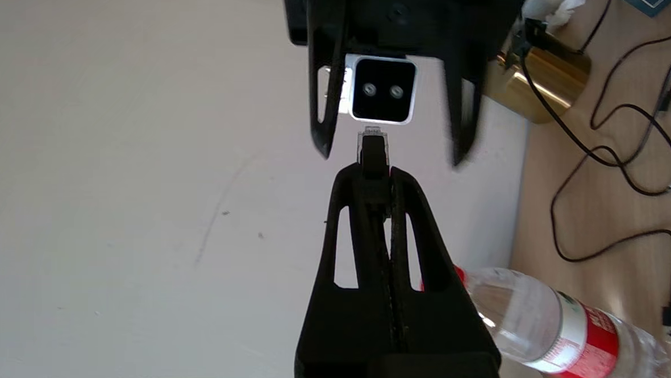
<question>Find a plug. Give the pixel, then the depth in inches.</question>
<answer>(373,143), 4.7 in</answer>
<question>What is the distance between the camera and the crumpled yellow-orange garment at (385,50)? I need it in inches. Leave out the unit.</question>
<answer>No crumpled yellow-orange garment in this image.</answer>
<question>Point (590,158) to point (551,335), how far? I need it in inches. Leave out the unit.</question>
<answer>11.1</answer>
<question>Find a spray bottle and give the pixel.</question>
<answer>Spray bottle not visible.</answer>
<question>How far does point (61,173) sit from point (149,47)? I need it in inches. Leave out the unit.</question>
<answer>7.3</answer>
